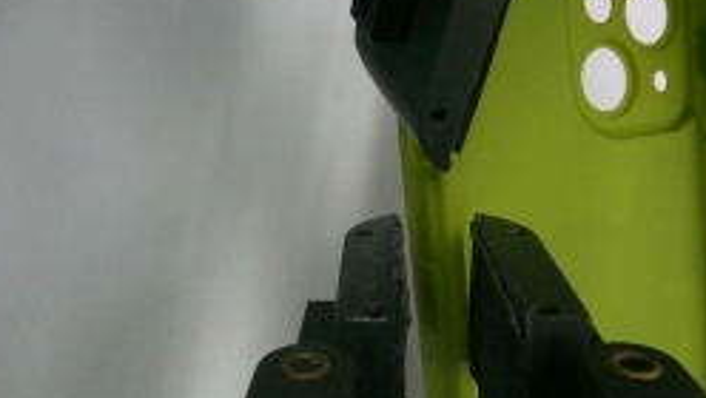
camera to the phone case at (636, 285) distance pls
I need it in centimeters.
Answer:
About 12.4 cm.
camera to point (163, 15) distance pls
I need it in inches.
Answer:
About 6.4 in.
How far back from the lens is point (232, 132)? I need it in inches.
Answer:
About 6.4 in.
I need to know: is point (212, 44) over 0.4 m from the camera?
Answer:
No.
